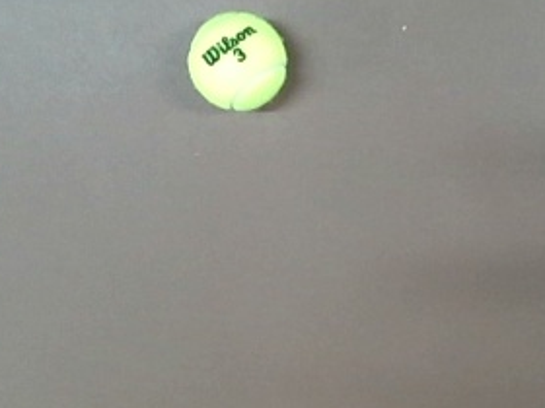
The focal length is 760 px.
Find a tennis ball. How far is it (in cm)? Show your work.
Location: (238, 57)
Endpoints: (187, 61), (287, 61)
Size in pixels = 287 - 187 = 100 px
Physical size ≈ 6.8 cm
Depth = focal length × physical size / size in pixels = 760 × 6.8 / 100 = 51.7 cm
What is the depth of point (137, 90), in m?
0.572
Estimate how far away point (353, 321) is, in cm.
60.8
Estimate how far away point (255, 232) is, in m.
0.594
